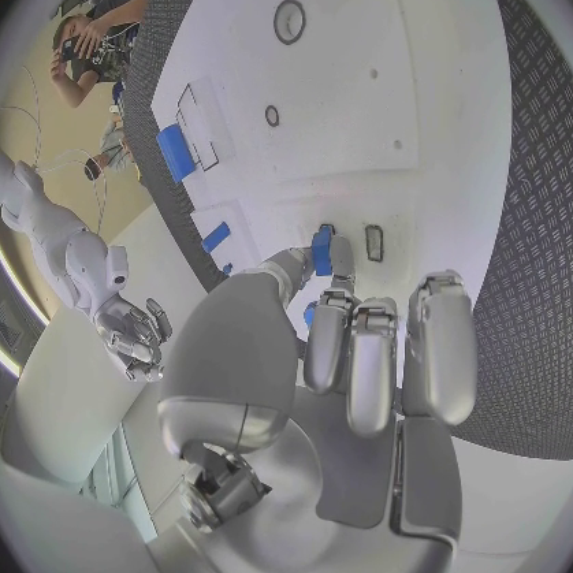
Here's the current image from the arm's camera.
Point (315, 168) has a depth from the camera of 0.113 m.
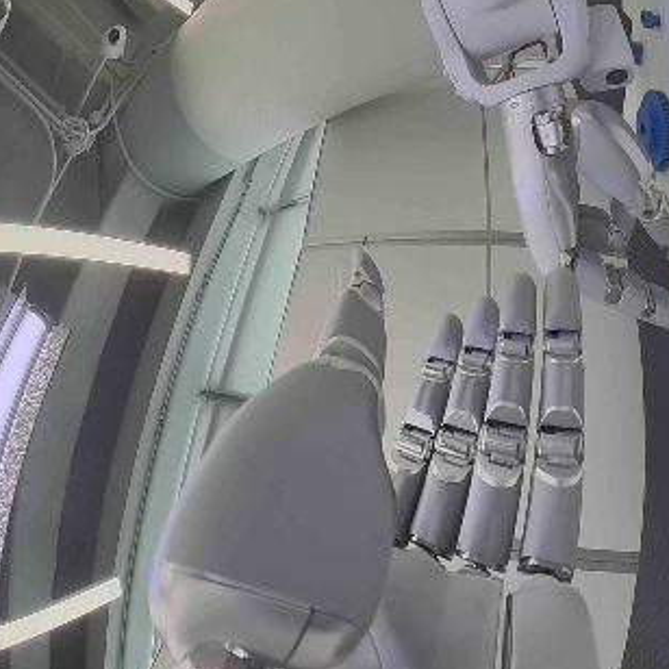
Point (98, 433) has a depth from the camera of 1.333 m.
